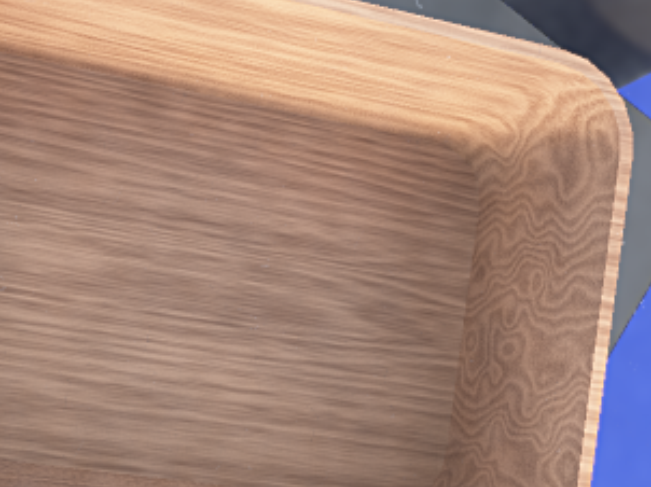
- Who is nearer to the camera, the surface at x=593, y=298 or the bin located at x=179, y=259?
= surface at x=593, y=298
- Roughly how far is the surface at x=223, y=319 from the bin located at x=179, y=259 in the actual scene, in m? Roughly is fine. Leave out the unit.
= 0.03
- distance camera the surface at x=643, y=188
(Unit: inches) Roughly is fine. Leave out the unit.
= 13
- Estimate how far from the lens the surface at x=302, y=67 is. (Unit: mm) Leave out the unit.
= 241
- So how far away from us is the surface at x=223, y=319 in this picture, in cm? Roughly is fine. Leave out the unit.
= 26
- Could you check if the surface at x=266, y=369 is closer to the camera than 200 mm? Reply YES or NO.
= NO
